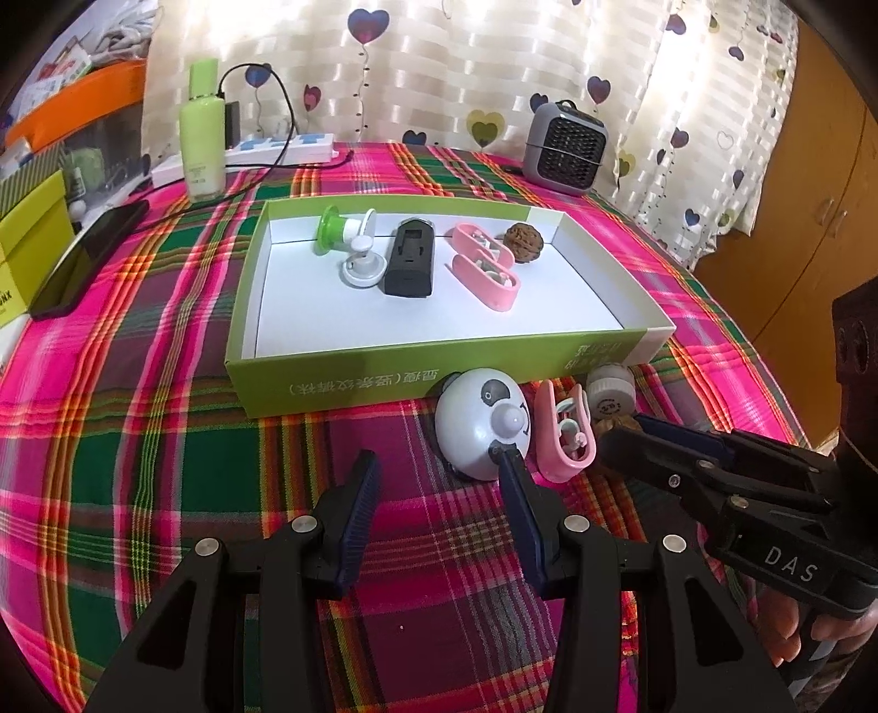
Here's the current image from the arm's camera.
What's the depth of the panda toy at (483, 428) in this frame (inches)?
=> Relative to the camera, the panda toy at (483, 428) sits at a depth of 4.8in.
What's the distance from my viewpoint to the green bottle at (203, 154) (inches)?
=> Seen from the camera, the green bottle at (203, 154) lies at a depth of 8.3in.
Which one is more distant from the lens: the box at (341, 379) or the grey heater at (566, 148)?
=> Depth comparison of the box at (341, 379) and the grey heater at (566, 148): the farther is the grey heater.
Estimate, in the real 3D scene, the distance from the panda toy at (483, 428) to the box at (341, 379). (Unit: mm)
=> The Euclidean distance from the panda toy at (483, 428) to the box at (341, 379) measures 56mm.
